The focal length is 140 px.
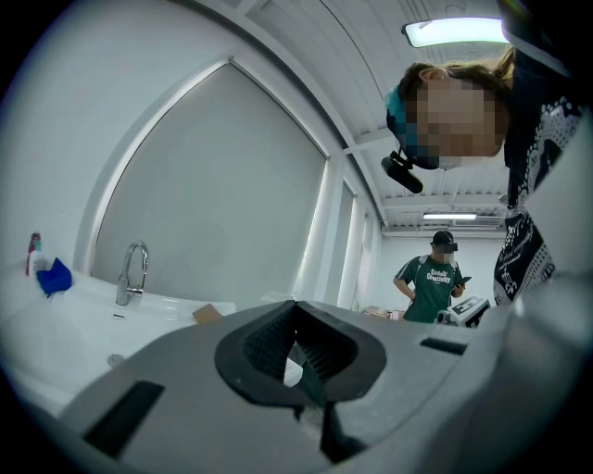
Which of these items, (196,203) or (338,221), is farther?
(338,221)

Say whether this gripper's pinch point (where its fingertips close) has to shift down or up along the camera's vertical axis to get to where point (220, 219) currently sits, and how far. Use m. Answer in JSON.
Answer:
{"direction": "up", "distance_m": 0.144}

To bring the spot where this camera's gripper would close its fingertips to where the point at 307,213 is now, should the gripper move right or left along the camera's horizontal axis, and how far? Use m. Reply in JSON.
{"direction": "right", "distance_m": 0.125}

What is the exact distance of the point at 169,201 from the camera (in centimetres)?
58.5

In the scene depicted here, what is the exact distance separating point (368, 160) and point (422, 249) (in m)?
2.915

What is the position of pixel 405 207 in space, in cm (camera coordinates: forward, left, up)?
(260.5, -246.0, 59.0)

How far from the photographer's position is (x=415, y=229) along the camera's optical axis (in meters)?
3.219

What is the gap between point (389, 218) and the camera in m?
3.340

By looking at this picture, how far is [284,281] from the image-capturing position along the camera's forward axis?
4.154ft

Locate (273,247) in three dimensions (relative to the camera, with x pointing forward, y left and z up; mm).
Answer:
(1151, 174, -111)

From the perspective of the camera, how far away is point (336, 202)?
160.4 cm

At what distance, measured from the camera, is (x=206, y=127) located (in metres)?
0.678

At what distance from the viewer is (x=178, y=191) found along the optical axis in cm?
61.8

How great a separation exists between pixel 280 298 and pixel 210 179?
801mm

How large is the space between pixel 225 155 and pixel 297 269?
3.871 ft

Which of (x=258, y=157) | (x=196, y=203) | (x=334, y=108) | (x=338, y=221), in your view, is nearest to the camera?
(x=196, y=203)

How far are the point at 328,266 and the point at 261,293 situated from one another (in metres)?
0.754

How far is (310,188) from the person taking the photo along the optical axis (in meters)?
1.514

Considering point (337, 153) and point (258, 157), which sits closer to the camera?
point (258, 157)

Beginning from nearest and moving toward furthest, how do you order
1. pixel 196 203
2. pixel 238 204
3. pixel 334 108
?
pixel 196 203 → pixel 238 204 → pixel 334 108

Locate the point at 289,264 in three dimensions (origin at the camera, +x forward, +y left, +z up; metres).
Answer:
(1.303, 0.049, -0.285)

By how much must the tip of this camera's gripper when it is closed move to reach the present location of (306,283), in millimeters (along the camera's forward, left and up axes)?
(1256, -109, -449)

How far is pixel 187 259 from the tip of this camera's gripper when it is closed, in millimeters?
834

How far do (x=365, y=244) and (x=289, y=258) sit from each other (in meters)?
2.274

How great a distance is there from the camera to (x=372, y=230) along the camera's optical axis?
2.937 meters

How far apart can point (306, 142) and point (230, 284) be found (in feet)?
5.315
